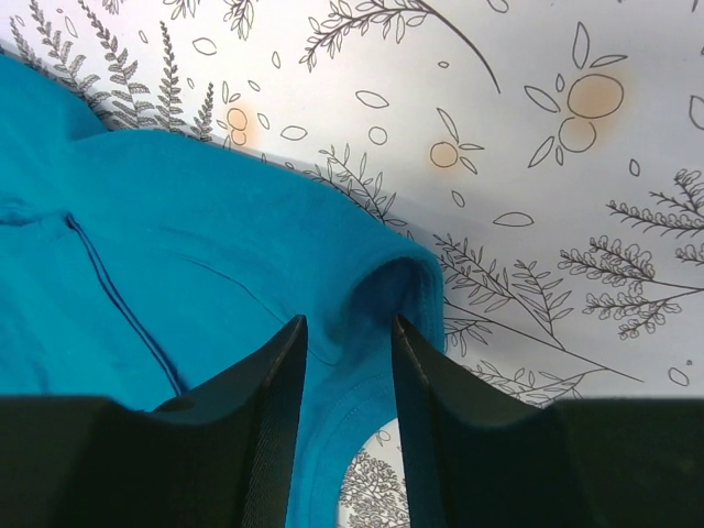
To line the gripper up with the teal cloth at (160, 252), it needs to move 8.3cm left.
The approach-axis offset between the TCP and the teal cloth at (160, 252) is 4.5cm.
